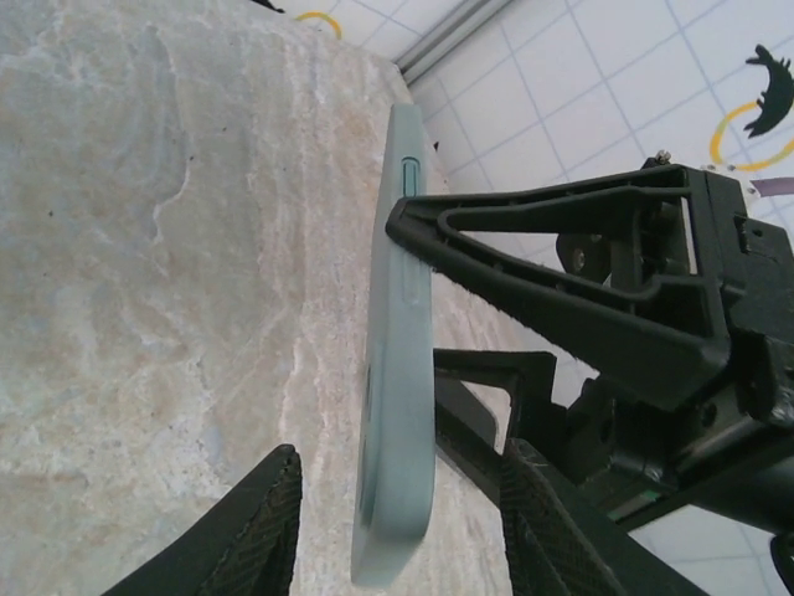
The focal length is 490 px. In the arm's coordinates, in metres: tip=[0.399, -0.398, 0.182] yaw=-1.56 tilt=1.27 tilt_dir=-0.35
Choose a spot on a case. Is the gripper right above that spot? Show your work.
Case: pixel (400, 373)
Spot straight below the gripper: (402, 467)
Error right in the image ≈ -0.002 m
Error up in the image ≈ 0.019 m
Image right, in the arm's axes = (cos(yaw), sin(yaw)) = (cos(-1.56), sin(-1.56)) = (0.011, -1.000)
Image up, in the arm's axes = (-sin(yaw), cos(yaw)) = (1.000, 0.011)
Move = error right × image right + error up × image up = -0.002 × (0.011, -1.000) + 0.019 × (1.000, 0.011) = (0.019, 0.002) m
New position = tip + move = (0.399, -0.398) + (0.019, 0.002) = (0.418, -0.396) m
Length of the move = √(0.019² + 0.002²) = 0.019 m
Lined up (within 0.02 m)? 0.019 < 0.02, so yes
